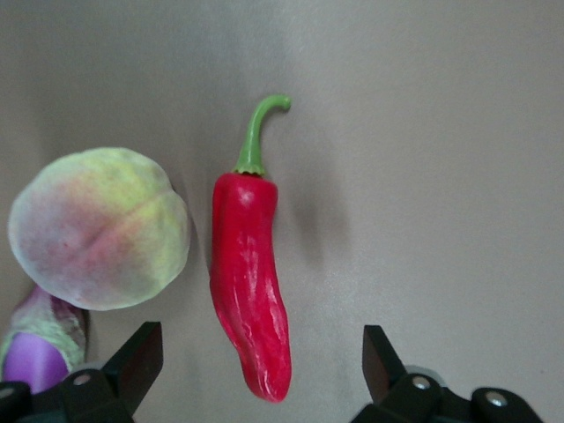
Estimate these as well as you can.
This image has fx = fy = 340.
Seen from the gripper's frame, the fingertips reach the chili at (248, 283) by moving 7 mm to the left, 30 mm up and 1 mm forward.
The lateral offset of the peach at (98, 228) from the gripper fingertips is 63 mm to the left.
